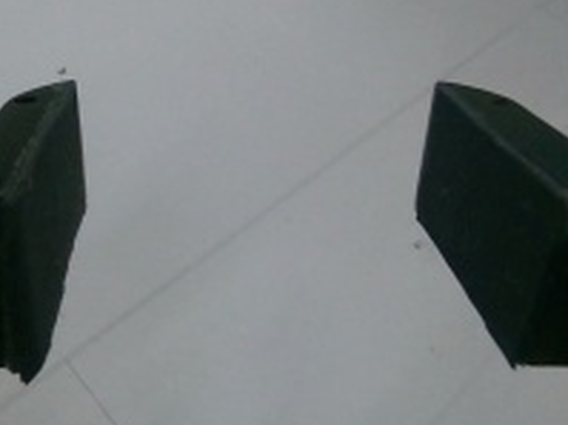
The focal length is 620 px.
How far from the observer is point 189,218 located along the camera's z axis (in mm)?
227

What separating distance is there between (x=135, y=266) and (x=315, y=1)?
17.0 cm

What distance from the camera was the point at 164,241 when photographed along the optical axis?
0.721ft

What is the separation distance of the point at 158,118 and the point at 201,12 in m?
0.07

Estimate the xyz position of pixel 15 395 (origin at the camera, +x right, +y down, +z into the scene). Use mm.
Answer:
(-81, 55, 180)

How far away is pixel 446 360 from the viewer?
0.735 feet

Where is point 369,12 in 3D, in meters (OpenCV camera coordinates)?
(0.042, -0.100, 0.312)

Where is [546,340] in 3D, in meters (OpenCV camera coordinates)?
(0.036, 0.018, 0.090)

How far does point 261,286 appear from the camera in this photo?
0.724 feet

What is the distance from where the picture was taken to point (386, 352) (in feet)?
0.72

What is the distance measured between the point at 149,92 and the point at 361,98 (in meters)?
0.09

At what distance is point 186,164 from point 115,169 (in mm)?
28

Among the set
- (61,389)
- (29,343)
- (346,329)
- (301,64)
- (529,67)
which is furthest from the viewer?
(529,67)

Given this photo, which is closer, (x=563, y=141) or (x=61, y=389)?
(x=563, y=141)

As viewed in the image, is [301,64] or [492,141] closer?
[492,141]

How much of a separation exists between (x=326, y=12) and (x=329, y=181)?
0.10 m

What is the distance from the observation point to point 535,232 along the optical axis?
0.09 meters

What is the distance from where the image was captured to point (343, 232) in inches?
9.49

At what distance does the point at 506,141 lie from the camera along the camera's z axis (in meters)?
0.09

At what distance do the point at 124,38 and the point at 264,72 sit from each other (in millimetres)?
64

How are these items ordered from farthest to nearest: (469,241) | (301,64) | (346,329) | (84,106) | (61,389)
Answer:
(301,64), (84,106), (346,329), (61,389), (469,241)

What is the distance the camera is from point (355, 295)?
22.8 centimetres
